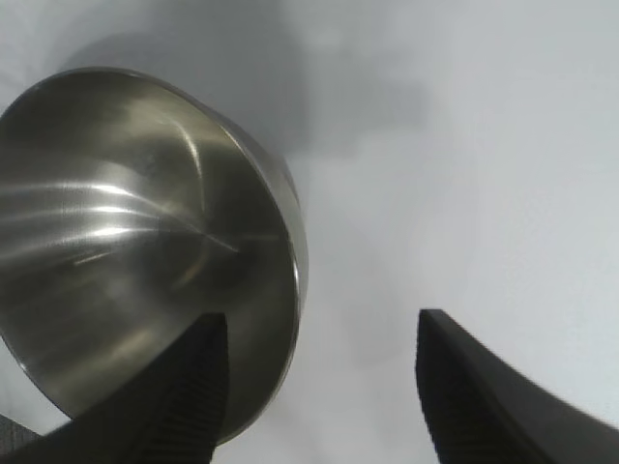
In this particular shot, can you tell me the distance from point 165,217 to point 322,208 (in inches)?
3.83

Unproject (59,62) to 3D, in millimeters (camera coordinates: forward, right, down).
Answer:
(317, -160, -101)

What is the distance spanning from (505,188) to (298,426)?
18.4 centimetres

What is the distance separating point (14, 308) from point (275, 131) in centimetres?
16.2

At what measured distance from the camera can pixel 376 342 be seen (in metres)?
0.28

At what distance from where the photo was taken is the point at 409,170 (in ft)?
0.88

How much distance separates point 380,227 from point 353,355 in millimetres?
77

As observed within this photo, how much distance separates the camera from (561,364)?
0.26m

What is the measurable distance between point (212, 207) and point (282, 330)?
0.09m

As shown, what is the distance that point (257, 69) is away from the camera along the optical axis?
0.28m

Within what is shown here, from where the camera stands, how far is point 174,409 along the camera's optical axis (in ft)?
0.27

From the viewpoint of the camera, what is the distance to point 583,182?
24.6cm

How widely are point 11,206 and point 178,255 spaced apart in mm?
92

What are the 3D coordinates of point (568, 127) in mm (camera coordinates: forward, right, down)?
(245, 125, -46)

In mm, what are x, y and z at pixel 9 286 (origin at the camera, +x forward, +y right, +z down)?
(251, -152, 33)

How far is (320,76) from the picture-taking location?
0.27 m

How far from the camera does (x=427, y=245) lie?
0.27 meters

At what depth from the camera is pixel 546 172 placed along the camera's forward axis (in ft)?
0.82
